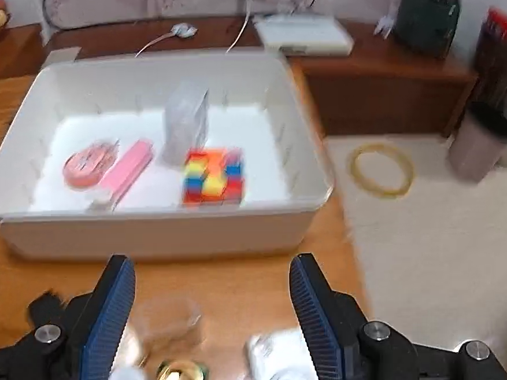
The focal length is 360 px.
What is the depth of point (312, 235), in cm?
34.6
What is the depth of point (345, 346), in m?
0.073
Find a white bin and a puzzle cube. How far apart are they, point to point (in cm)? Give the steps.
White bin: at (151, 240), depth ≈ 29.3 cm
Puzzle cube: at (212, 175), depth ≈ 32.4 cm
Gap across the image ≈ 7.5 cm
Depth gap = 32.4 − 29.3 = 3.1 cm
Total distance = √(gap across the image² + depth gap²) = √(7.5² + 3.1²) = 8.1 cm
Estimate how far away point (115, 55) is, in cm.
115.3
